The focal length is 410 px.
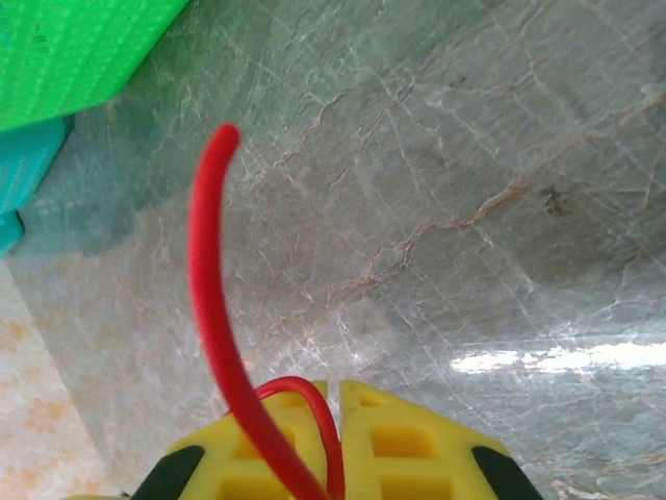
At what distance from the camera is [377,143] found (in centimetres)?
12.7

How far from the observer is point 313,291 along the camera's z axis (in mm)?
169

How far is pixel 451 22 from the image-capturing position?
10.1cm

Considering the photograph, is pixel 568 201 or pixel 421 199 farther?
pixel 421 199

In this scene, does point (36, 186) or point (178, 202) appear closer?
point (178, 202)

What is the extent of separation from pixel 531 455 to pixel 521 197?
83 mm

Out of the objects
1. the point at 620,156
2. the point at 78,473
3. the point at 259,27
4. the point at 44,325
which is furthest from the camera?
the point at 78,473

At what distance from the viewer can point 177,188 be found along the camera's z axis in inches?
8.35

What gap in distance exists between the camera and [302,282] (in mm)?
172

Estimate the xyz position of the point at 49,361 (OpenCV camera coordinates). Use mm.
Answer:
(-452, 181, 633)

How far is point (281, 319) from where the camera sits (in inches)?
7.49

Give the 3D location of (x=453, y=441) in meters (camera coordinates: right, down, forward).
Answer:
(0.018, 0.031, 0.064)

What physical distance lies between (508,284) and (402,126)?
2.15 inches

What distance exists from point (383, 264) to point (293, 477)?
9.5 cm

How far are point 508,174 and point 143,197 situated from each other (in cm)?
21.1

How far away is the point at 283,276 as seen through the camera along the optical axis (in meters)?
0.179

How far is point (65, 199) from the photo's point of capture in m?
0.335
